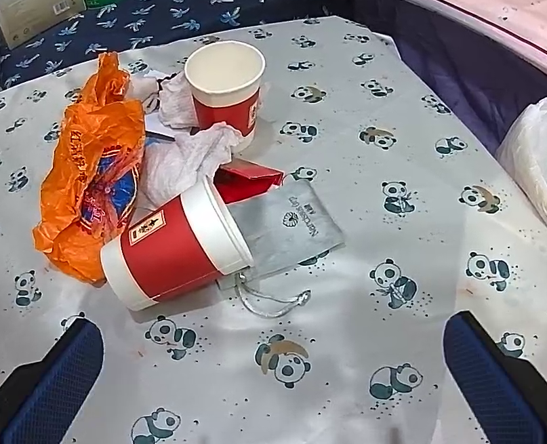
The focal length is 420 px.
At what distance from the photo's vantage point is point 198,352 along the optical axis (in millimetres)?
258

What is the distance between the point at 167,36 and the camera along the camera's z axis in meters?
0.64

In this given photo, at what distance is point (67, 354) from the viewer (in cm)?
9.0

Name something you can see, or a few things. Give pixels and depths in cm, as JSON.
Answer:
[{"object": "red carton", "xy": [249, 181], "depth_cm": 34.0}, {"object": "panda-print table", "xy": [269, 434], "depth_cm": 22.2}, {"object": "grey drawstring pouch", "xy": [293, 230], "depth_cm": 30.8}, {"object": "upright red-and-white paper cup", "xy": [225, 91], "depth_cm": 30.7}, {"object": "orange plastic bag", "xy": [89, 169], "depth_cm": 31.2}]

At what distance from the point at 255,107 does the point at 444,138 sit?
0.595 ft

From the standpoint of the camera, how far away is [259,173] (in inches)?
13.13

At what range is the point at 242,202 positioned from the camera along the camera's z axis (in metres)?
0.33

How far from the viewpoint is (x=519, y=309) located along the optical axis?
0.829 feet

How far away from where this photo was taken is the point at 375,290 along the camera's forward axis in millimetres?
278

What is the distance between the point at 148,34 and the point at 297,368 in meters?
0.64

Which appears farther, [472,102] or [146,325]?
[472,102]

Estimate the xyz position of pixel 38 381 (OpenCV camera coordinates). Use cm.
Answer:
(-5.2, 3.7, 7.8)

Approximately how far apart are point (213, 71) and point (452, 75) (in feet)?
2.01

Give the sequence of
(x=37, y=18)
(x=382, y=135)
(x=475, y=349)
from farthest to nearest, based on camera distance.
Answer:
(x=37, y=18)
(x=382, y=135)
(x=475, y=349)

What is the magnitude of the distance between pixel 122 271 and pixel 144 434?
10.3 centimetres

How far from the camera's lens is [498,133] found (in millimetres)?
721

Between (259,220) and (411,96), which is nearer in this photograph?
(259,220)

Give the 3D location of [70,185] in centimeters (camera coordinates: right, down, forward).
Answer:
(-16.4, -2.8, 30.9)
